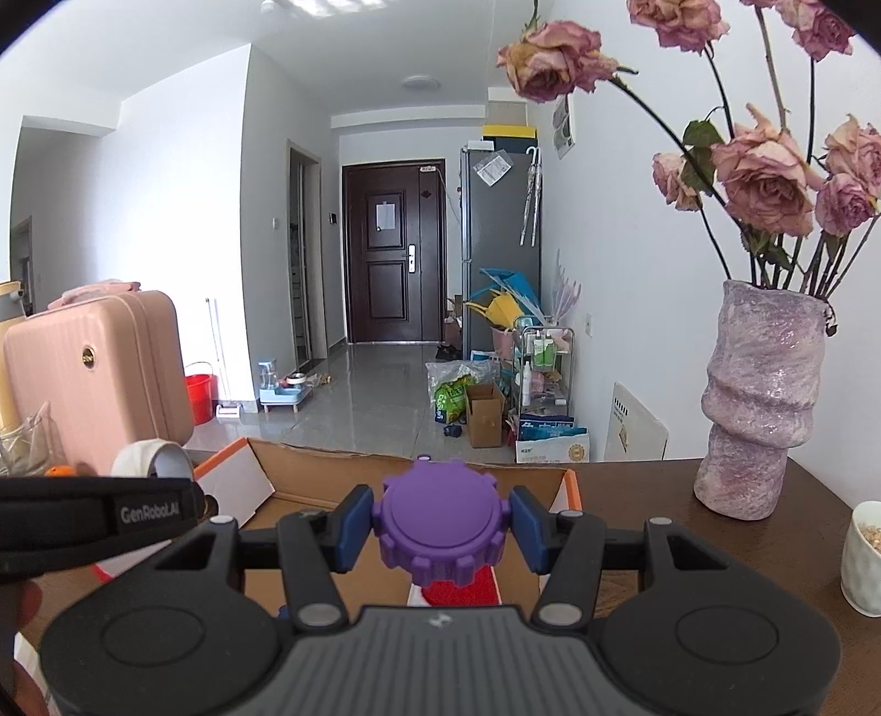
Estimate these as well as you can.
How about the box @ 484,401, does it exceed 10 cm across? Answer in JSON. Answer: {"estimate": true}
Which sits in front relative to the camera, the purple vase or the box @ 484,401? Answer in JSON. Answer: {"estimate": "purple vase"}
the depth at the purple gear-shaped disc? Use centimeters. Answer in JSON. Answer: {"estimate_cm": 12.1}
